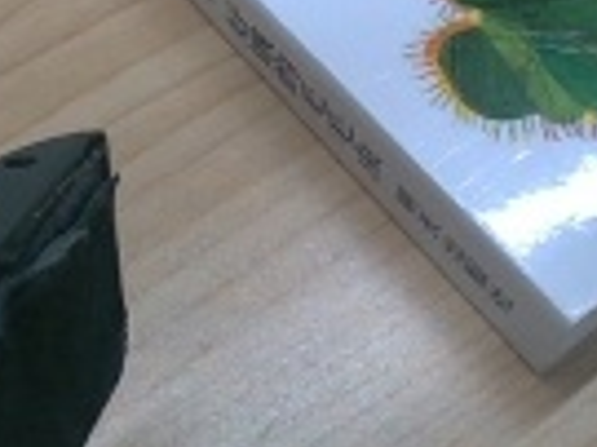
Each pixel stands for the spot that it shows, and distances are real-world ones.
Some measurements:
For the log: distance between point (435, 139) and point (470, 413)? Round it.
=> around 4 cm
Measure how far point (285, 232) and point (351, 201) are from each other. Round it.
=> around 1 cm
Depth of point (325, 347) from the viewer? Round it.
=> around 13 cm
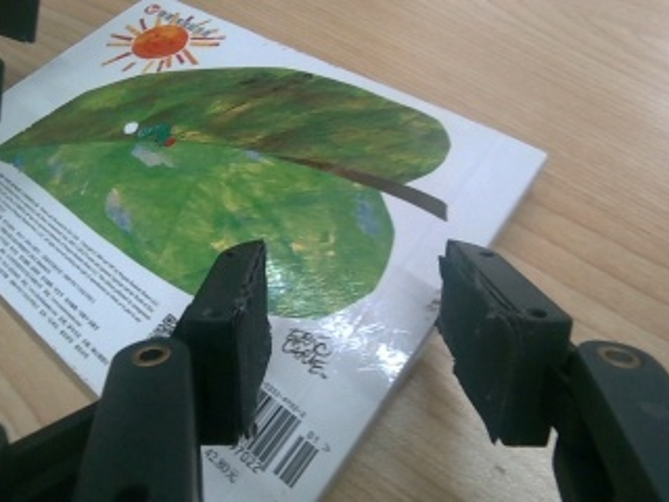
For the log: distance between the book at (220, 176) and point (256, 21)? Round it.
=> around 10 cm
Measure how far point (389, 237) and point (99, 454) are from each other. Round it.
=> around 9 cm
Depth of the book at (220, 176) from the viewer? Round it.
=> around 14 cm
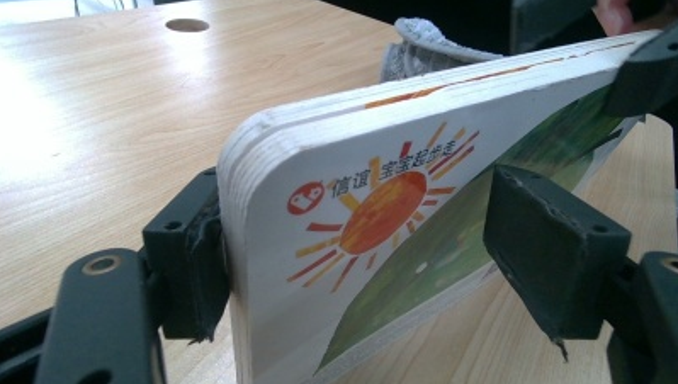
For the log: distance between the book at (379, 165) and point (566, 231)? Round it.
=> around 4 cm
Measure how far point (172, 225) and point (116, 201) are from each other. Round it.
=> around 17 cm
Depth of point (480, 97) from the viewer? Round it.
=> around 8 cm
